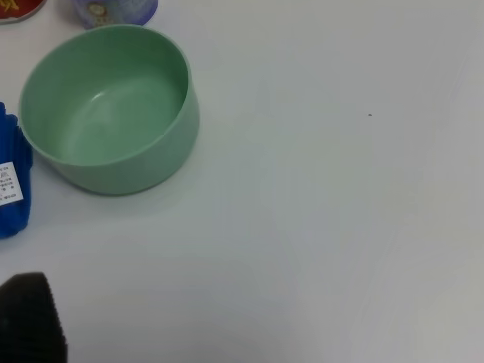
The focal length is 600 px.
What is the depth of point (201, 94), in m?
0.48
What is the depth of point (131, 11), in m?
0.50
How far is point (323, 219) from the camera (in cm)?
40.5
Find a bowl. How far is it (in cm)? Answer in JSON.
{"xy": [111, 109], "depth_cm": 46.9}
